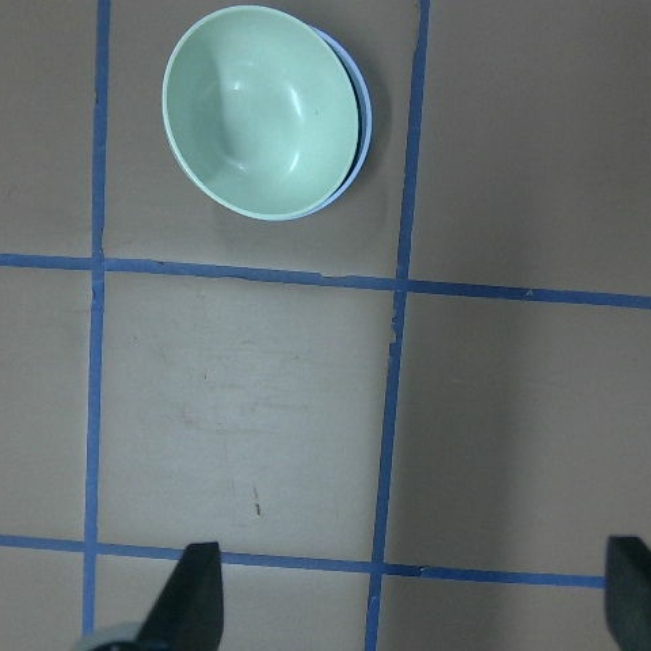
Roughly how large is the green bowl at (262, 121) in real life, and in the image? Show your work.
True size ≈ 13.9 cm
Edge pixels: (183, 35), (335, 187)
Apparent size = √((335 − 183)² + (187 − 35)²) = 215 px
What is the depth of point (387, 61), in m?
0.481
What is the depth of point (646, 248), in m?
0.498
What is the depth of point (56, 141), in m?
0.489
